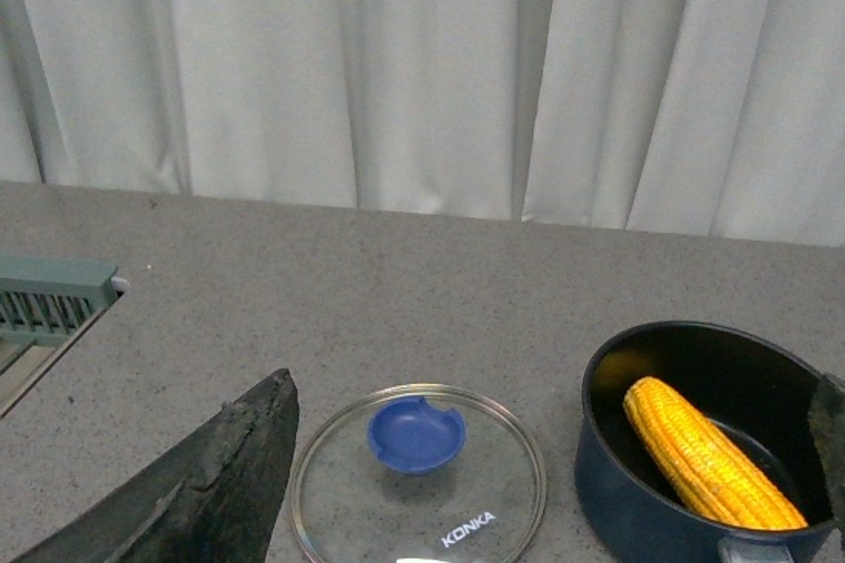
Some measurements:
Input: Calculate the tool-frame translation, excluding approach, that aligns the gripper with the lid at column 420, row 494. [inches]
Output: To center the lid at column 420, row 494 on the tool axis, the gripper moves 2.3 inches to the left and 10.1 inches down.
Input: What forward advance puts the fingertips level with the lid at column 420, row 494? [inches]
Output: The forward offset of the lid at column 420, row 494 from the gripper's fingertips along the gripper's axis is 7.9 inches.
